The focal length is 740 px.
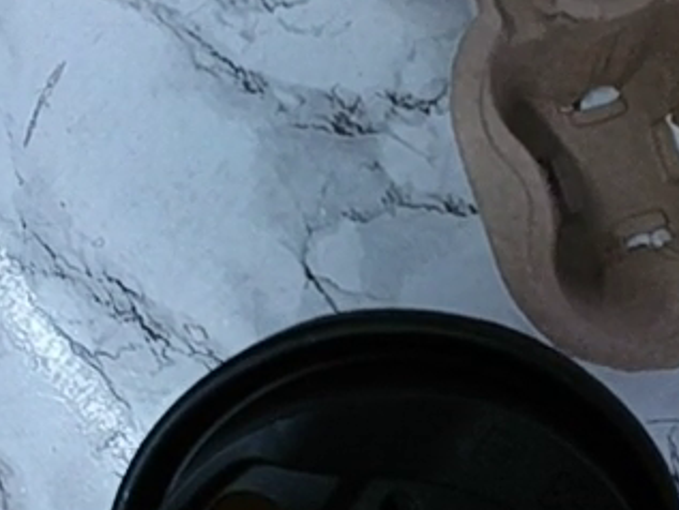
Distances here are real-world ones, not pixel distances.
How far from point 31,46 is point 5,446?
5.04 inches

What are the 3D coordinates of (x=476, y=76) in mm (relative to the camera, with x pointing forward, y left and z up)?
(172, -33, 43)

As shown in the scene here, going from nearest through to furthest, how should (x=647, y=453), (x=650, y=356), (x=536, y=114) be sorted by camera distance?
(x=647, y=453), (x=650, y=356), (x=536, y=114)

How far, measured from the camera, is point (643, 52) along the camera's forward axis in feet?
0.669

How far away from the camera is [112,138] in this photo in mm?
219

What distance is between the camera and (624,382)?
21.1cm

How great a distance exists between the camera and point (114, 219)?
217 mm

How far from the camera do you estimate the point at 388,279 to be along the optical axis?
0.214 m

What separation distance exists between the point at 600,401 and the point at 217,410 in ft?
0.173

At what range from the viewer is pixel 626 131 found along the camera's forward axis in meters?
0.213

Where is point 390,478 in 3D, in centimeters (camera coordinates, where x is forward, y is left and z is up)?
(9.0, -0.6, -2.8)

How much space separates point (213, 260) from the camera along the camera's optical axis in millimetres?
216

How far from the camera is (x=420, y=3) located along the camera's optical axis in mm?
220

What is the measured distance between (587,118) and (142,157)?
0.135 meters

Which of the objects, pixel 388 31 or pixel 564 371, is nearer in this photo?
pixel 564 371

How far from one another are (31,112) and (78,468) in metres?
0.112

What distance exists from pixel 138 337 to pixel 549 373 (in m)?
0.147

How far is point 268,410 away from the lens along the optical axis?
0.097 m

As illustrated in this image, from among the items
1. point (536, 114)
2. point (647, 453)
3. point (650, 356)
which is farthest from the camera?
point (536, 114)

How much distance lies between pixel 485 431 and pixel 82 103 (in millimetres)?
176

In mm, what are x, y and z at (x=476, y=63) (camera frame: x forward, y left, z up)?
(173, -33, 46)

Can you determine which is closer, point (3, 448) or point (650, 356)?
point (650, 356)

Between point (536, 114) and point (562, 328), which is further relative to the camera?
point (536, 114)
